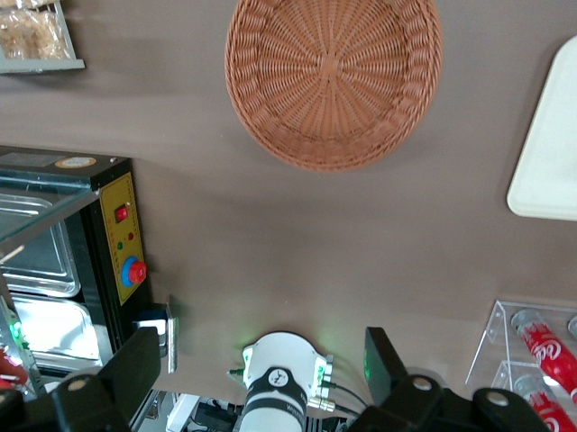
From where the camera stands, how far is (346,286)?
0.691 meters

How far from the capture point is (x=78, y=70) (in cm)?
57.6

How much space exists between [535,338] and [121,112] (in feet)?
2.666

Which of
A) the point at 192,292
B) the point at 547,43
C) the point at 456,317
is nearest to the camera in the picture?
the point at 547,43

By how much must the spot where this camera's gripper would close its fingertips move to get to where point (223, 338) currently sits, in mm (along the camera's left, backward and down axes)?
(143, -634, 218)

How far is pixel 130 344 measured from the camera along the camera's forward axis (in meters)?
0.129

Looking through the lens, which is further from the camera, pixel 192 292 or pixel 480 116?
pixel 192 292

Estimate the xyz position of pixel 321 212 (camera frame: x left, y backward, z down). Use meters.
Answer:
(-0.055, -0.629, -0.014)

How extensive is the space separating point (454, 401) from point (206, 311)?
2.360 ft

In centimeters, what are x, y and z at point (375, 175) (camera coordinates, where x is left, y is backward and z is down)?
(-14.2, -58.7, -7.5)

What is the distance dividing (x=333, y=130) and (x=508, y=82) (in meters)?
0.259

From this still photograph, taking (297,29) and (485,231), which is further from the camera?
(485,231)

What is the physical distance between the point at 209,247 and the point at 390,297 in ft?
1.218

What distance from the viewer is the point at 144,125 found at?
60.3 centimetres

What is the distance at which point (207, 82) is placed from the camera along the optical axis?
0.557 m

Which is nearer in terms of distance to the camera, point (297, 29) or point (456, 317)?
point (297, 29)

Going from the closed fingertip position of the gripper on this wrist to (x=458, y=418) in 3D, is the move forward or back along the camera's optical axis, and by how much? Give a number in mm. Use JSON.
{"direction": "back", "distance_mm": 66}

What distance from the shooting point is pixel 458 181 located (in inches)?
22.55

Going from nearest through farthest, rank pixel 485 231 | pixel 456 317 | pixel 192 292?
pixel 485 231, pixel 456 317, pixel 192 292

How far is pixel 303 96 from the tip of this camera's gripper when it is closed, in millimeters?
445

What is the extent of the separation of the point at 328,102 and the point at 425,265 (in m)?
0.347

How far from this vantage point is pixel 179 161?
62.3 cm

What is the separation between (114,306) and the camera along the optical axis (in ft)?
2.069

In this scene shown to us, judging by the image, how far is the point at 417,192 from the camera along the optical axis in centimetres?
58.9

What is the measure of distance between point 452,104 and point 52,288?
0.765m

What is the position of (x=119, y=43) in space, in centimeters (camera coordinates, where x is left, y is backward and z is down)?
(27.2, -55.0, -28.1)

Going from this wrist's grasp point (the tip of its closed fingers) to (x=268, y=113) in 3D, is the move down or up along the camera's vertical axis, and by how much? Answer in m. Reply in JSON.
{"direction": "up", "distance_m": 0.220}
